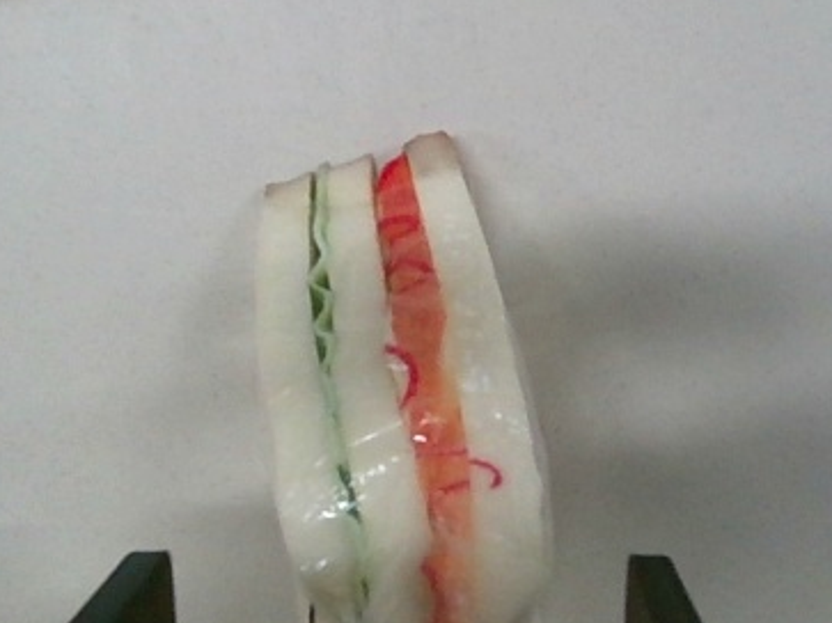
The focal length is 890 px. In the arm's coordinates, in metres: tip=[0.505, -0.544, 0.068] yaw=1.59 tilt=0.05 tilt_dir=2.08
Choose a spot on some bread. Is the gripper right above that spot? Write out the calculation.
Bread: at (393, 601)
Spot straight below the gripper: (405, 578)
Error right in the image ≈ -0.002 m
Error up in the image ≈ 0.004 m
Image right, in the arm's axes = (cos(yaw), sin(yaw)) = (cos(1.59), sin(1.59)) = (-0.019, 1.000)
Image up, in the arm's axes = (-sin(yaw), cos(yaw)) = (-1.000, -0.019)
Move = error right × image right + error up × image up = -0.002 × (-0.019, 1.000) + 0.004 × (-1.000, -0.019) = (-0.004, -0.002) m
New position = tip + move = (0.505, -0.544) + (-0.004, -0.002) = (0.501, -0.546) m
Length of the move = √((-0.004)² + (-0.002)²) = 0.004 m
Lined up (within 0.02 m)? 0.004 < 0.02, so yes
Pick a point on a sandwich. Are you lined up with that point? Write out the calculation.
Sandwich: at (406, 468)
Spot straight below the gripper: (405, 578)
Error right in the image ≈ 0.000 m
Error up in the image ≈ 0.023 m
Image right, in the arm's axes = (cos(yaw), sin(yaw)) = (cos(1.59), sin(1.59)) = (-0.019, 1.000)
Image up, in the arm's axes = (-sin(yaw), cos(yaw)) = (-1.000, -0.019)
Move = error right × image right + error up × image up = 0.000 × (-0.019, 1.000) + 0.023 × (-1.000, -0.019) = (-0.023, 0.000) m
New position = tip + move = (0.505, -0.544) + (-0.023, 0.000) = (0.482, -0.544) m
Length of the move = √((-0.023)² + 0.000²) = 0.023 m
Lined up (within 0.02 m)? 0.023 ≥ 0.02, so no
